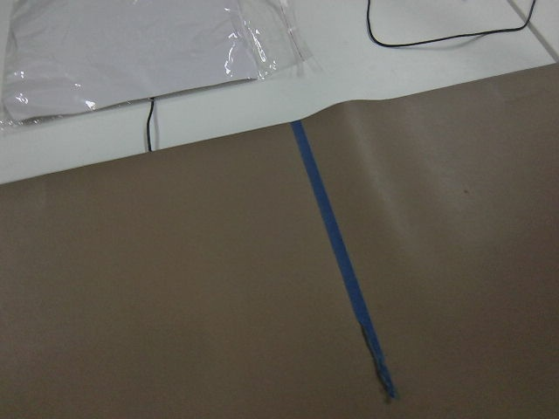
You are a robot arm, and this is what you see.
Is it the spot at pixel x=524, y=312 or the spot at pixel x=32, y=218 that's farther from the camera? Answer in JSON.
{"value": "spot at pixel x=32, y=218"}
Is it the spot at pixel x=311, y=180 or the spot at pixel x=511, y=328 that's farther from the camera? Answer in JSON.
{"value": "spot at pixel x=311, y=180"}
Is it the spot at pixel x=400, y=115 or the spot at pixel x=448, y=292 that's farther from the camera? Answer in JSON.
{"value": "spot at pixel x=400, y=115"}
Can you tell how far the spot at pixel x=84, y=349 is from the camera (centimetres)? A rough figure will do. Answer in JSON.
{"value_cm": 30}
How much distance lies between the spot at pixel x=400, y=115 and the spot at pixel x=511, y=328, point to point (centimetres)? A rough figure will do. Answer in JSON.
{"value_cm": 21}
